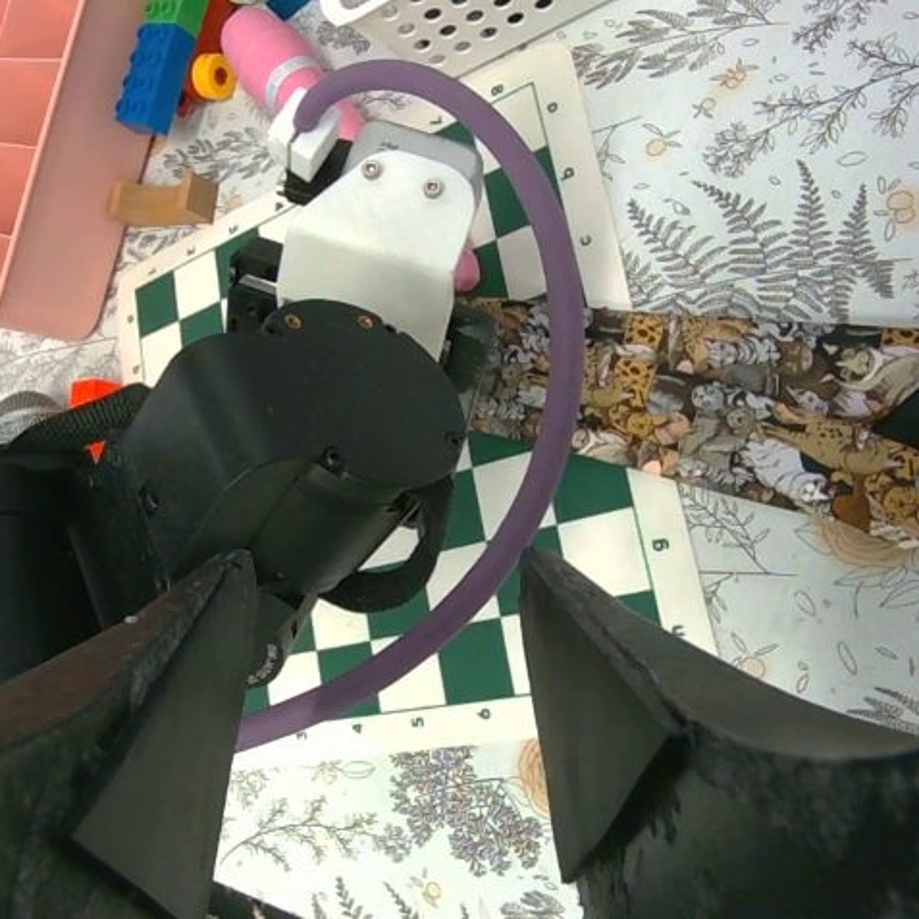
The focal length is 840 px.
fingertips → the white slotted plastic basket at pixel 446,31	35 cm
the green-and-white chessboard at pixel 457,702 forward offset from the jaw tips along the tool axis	9 cm
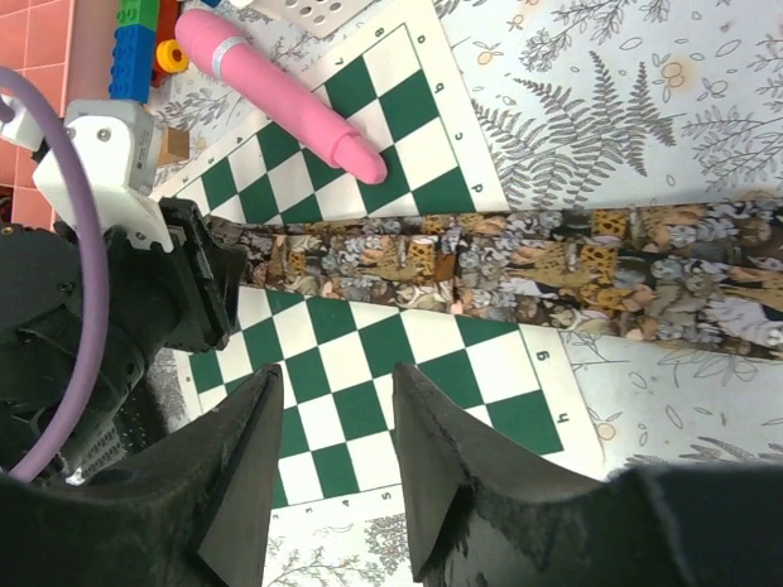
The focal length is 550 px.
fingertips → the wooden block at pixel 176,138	41 cm
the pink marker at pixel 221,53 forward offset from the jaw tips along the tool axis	34 cm
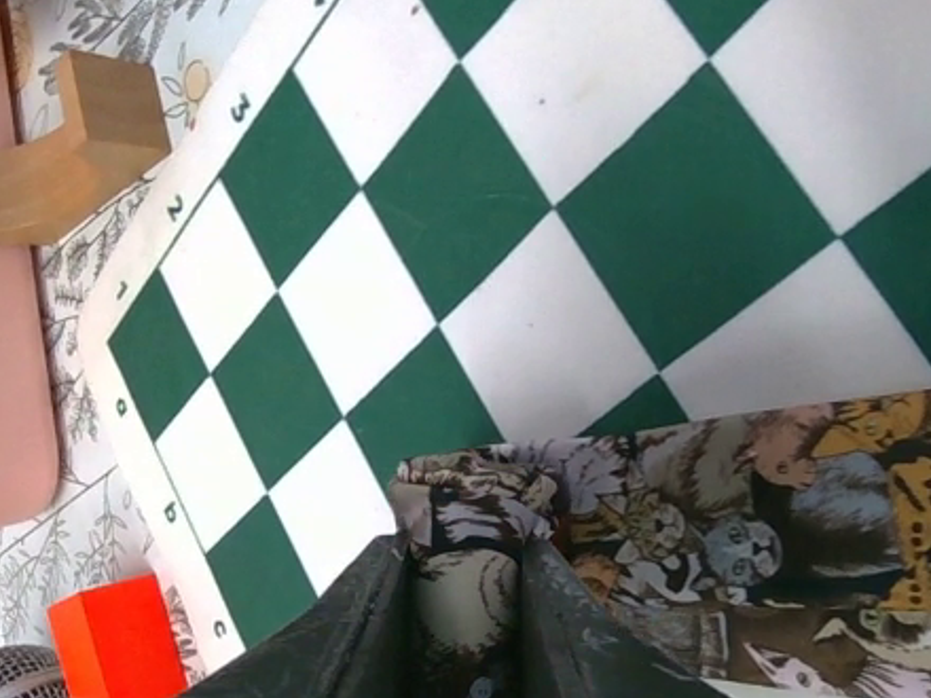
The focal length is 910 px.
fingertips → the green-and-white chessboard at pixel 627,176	7 cm
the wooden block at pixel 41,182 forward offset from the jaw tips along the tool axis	15 cm
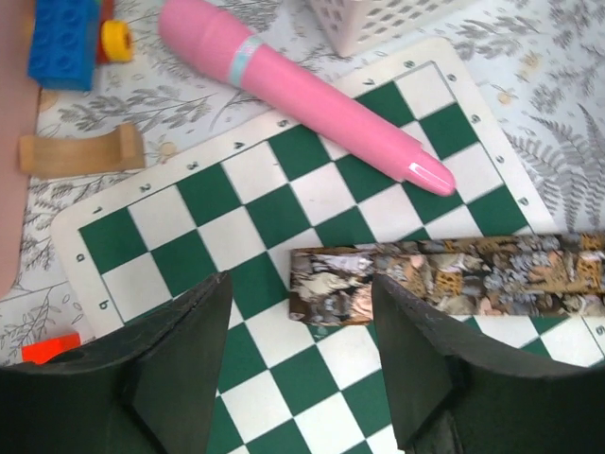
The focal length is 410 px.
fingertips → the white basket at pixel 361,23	20 cm
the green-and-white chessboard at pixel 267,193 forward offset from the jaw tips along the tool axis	13 cm
